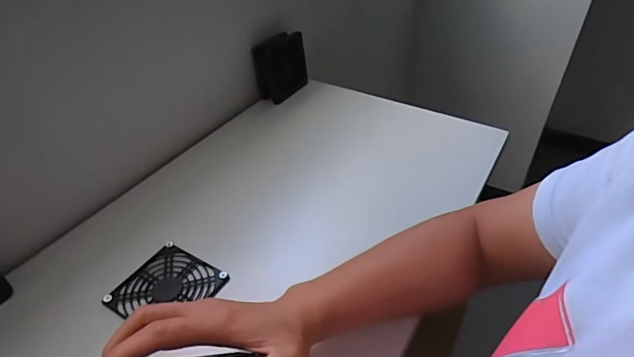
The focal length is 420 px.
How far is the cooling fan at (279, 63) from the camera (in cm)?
71.4
